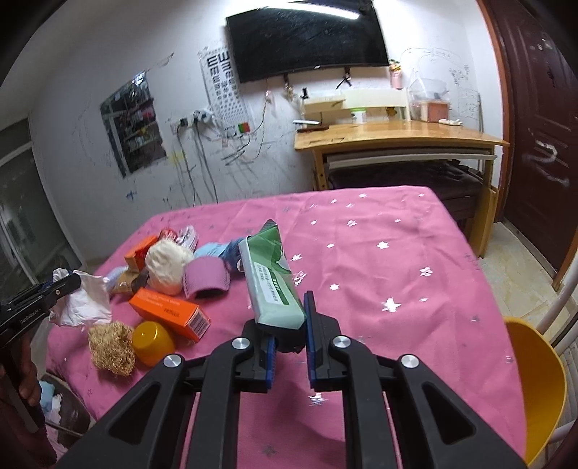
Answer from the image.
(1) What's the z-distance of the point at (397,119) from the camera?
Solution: 122 centimetres
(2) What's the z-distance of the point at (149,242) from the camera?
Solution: 25 centimetres
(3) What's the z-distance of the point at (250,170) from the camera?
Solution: 150 centimetres
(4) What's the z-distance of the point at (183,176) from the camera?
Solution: 152 centimetres
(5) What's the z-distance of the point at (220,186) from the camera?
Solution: 157 centimetres
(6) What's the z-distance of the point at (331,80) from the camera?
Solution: 112 centimetres
